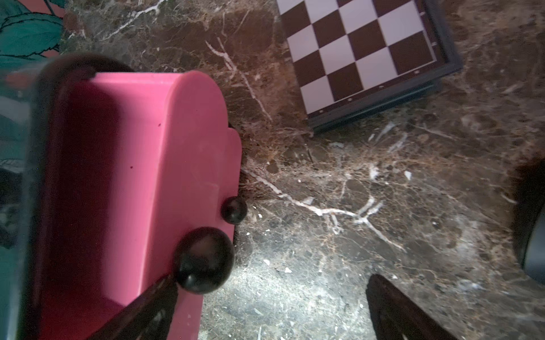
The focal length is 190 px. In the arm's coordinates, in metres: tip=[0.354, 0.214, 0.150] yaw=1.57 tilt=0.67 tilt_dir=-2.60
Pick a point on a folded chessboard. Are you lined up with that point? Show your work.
Folded chessboard: pixel (363, 53)
Where the gripper would land if lowered vertically: (316, 233)
Error right in the image ≈ 0.053 m
Error up in the image ≈ 0.165 m
Image right, in the arm's axes = (cos(yaw), sin(yaw)) = (cos(1.57), sin(1.57)) = (0.001, 1.000)
Image up, in the arm's axes = (-sin(yaw), cos(yaw)) = (-1.000, 0.001)
Move = error right · image right + error up · image up = 0.053 · (0.001, 1.000) + 0.165 · (-1.000, 0.001) = (-0.165, 0.053) m
Goal = tip + move = (0.354, 0.214) + (-0.165, 0.053) = (0.189, 0.267) m
Length of the move = √((-0.165)² + 0.053²) = 0.173 m
Lined up (within 0.02 m)? 0.173 ≥ 0.02, so no
